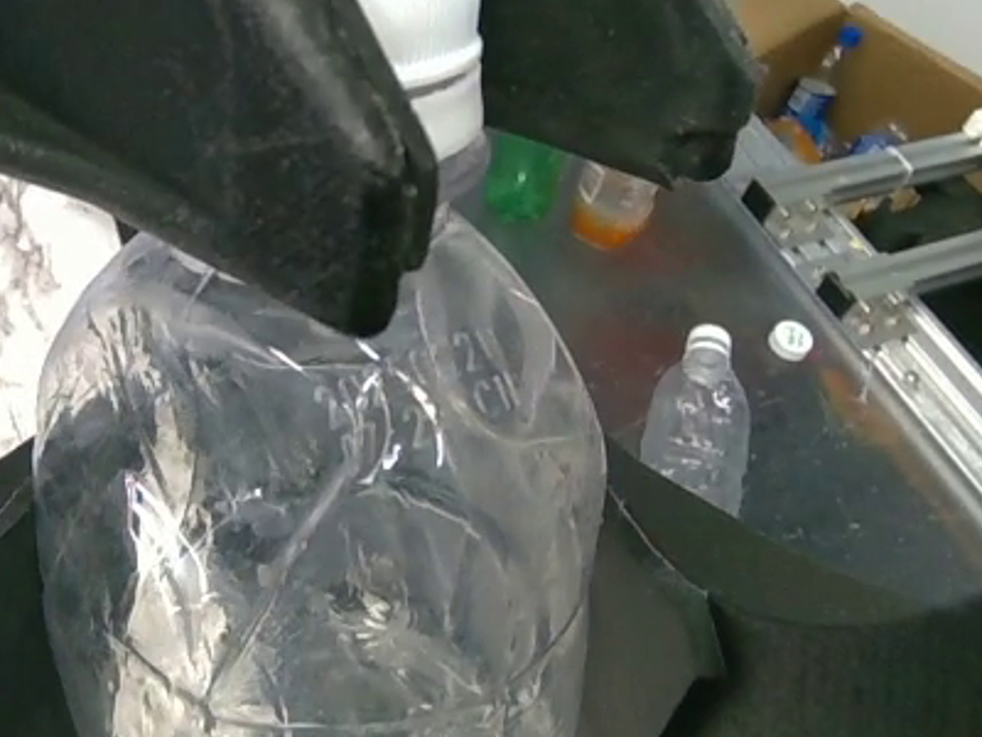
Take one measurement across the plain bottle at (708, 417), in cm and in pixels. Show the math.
True size ~ 6.5 cm
Edge pixels: (651, 409), (748, 423)
Size in the image = sqrt((748 - 651)**2 + (423 - 409)**2) = 98 px
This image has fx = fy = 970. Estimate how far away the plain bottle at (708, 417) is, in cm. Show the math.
Depth = focal length * true size / size in the image = 970 * 6.5 / 98 = 64.3 cm
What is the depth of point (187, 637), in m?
0.086
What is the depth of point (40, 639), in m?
0.098
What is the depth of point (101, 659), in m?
0.093
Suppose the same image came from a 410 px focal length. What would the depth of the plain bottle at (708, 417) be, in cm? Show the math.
Depth = focal length * true size / size in the image = 410 * 6.5 / 98 = 27.2 cm
